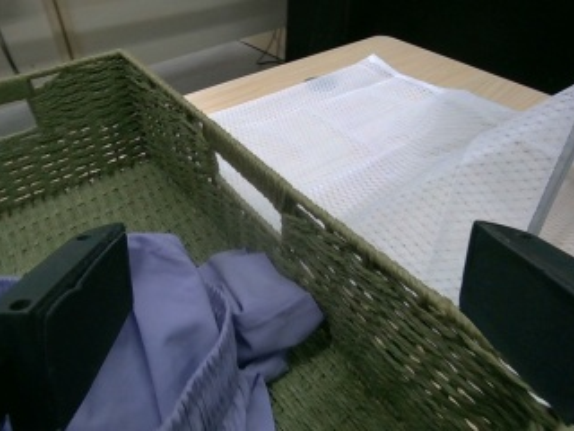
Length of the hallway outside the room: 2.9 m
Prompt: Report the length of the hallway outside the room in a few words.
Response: 2.9 m

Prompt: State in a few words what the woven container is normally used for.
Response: Holding or storing items

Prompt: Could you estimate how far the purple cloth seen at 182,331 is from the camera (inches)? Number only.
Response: 7.5

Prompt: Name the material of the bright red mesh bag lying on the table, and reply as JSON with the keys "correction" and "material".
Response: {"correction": "The mesh item on the table is white, not bright red", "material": "mesh fabric"}

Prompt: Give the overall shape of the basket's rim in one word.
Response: Rectangular

